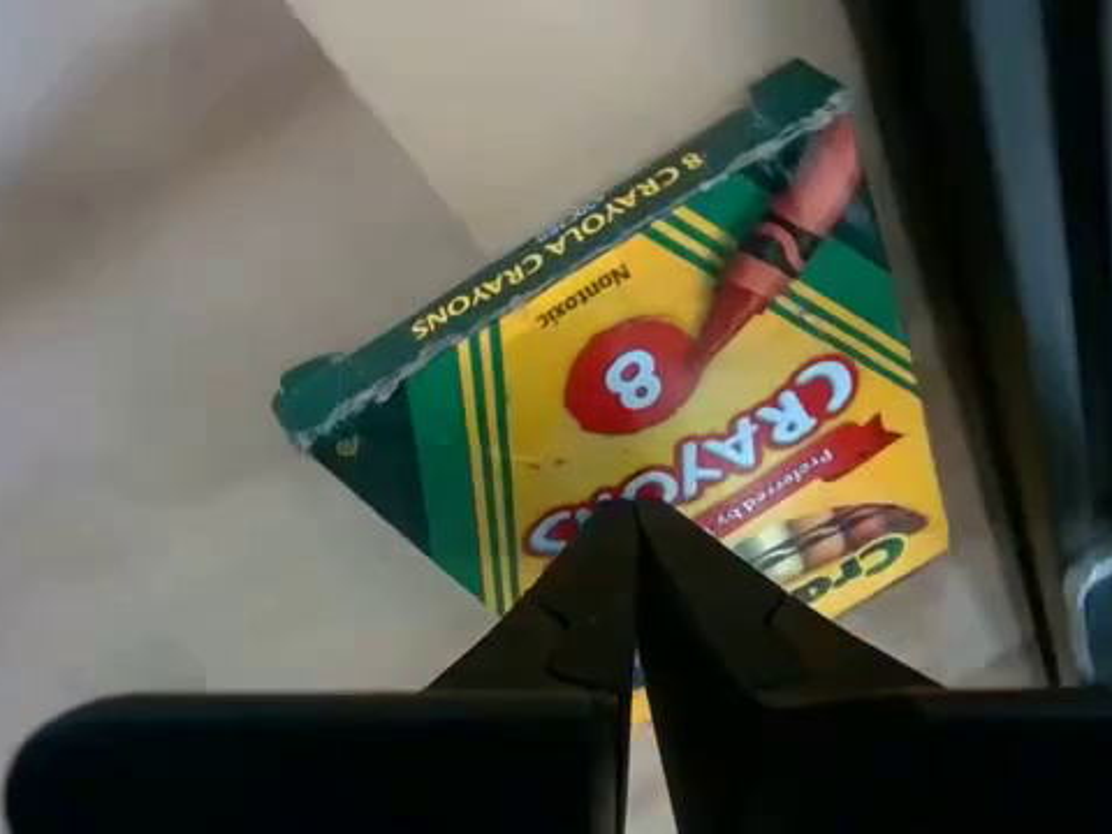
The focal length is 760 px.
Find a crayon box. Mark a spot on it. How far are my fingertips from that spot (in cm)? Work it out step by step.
Where the fingertips would meet: pixel (645, 544), depth ≈ 10.9 cm
Crayon box: pixel (638, 441), depth ≈ 9.9 cm
Forward = object depth - fingertip depth = 9.9 - 10.9 = -1.0 cm
Right of the fingertips ≈ -0.2 cm
Down from the fingertips ≈ -1.5 cm
Distance = sqrt(forward^2 + right^2 + down^2) = sqrt((-1.0)^2 + (-0.2)^2 + (-1.5)^2) = 1.8 cm
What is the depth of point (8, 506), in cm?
8.9
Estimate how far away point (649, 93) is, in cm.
8.0
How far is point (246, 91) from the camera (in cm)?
7.0
